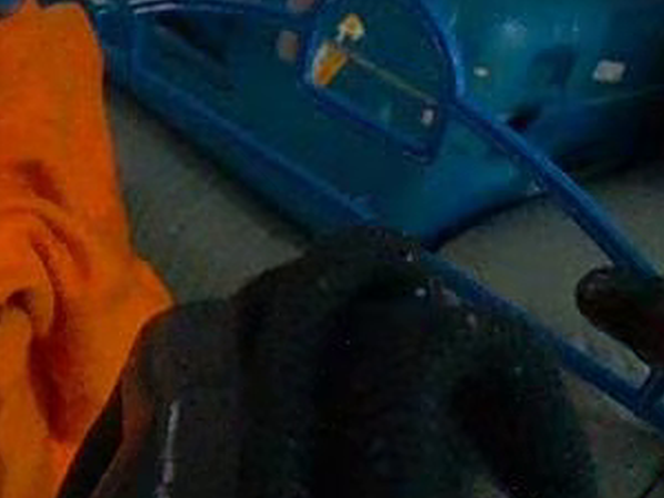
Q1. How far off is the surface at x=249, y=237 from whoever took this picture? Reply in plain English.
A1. The depth of the surface at x=249, y=237 is 779 mm.

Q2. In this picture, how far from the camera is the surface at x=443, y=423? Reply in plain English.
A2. Relative to the camera, the surface at x=443, y=423 sits at a depth of 69 mm.

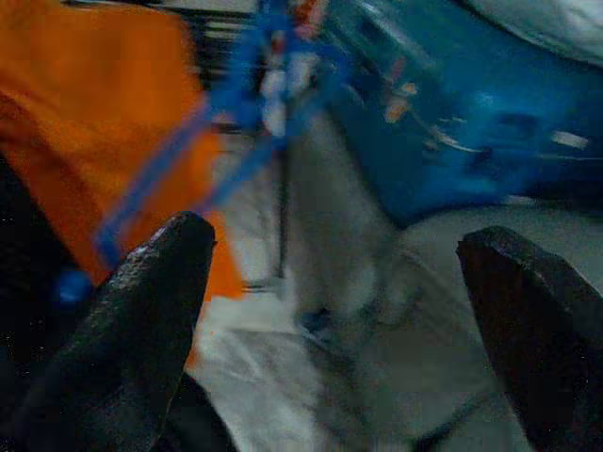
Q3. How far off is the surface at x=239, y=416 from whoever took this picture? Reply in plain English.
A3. The depth of the surface at x=239, y=416 is 773 mm.

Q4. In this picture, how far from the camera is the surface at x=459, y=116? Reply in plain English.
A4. Relative to the camera, the surface at x=459, y=116 sits at a depth of 458 mm.

